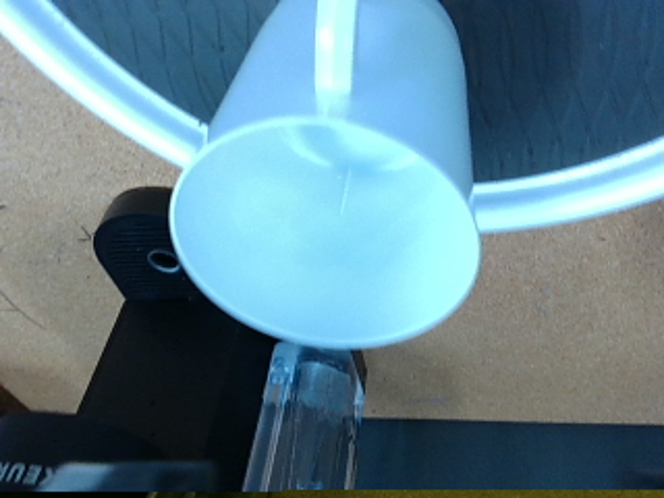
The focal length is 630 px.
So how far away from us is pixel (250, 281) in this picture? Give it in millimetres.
174 mm.
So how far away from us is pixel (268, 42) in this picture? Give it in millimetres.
159 mm.
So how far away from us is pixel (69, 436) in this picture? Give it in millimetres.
377 mm.
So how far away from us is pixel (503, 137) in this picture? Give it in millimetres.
217 mm.
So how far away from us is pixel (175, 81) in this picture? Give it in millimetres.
220 mm.
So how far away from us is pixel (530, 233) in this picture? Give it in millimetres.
499 mm.
